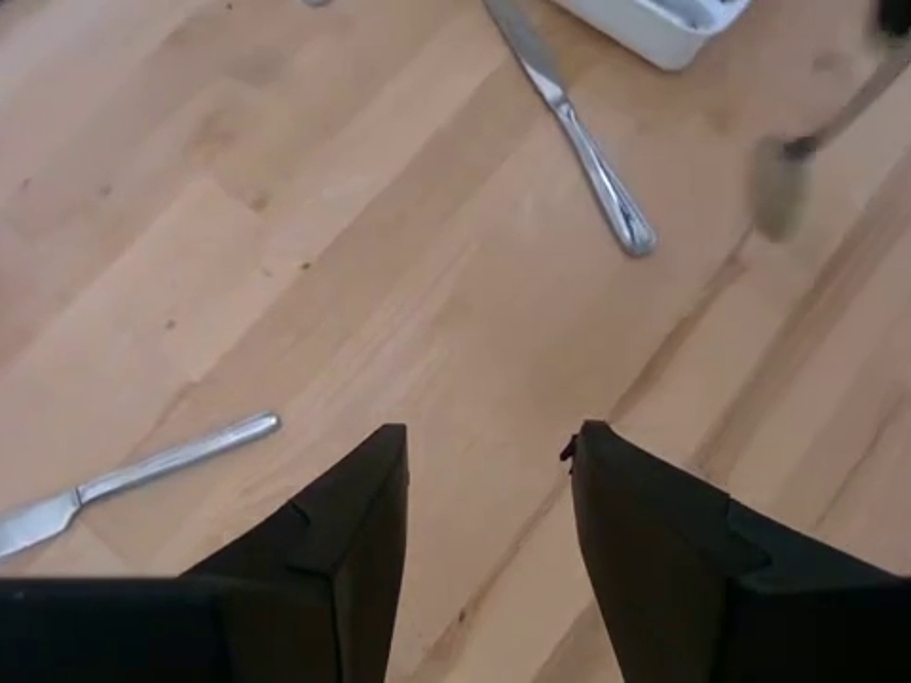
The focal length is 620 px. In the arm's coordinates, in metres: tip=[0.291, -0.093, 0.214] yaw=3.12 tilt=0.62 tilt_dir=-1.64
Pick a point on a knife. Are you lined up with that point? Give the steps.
Knife: pixel (576, 129)
Spot straight below the gripper: (434, 497)
Offset right in the picture ≈ 0.090 m
Offset up in the picture ≈ 0.225 m
Picture right, in the arm's axes = (cos(yaw), sin(yaw)) = (cos(3.12), sin(3.12)) = (-1.000, 0.022)
Picture up, in the arm's axes = (-sin(yaw), cos(yaw)) = (-0.022, -1.000)
Move = offset right × picture right + offset up × picture up = 0.090 × (-1.000, 0.022) + 0.225 × (-0.022, -1.000) = (-0.095, -0.223) m
New position = tip + move = (0.291, -0.093) + (-0.095, -0.223) = (0.196, -0.316) m
Distance to move = √((-0.095)² + (-0.223)²) = 0.242 m
Lined up (within 0.02 m)? 0.242 ≥ 0.02, so no
